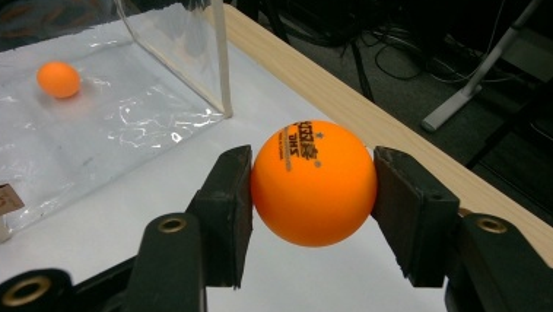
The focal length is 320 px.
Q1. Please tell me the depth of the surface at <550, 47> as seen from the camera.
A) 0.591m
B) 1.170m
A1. B

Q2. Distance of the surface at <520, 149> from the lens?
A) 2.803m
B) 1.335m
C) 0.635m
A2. B

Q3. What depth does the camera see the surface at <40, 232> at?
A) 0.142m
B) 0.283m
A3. B

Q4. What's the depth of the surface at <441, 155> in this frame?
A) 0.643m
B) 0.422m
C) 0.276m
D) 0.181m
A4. B

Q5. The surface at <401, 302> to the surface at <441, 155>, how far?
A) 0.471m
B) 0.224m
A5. B

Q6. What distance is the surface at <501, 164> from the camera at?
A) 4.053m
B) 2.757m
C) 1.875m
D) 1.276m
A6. D

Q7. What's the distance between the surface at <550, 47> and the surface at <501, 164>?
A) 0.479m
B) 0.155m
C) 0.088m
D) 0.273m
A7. A

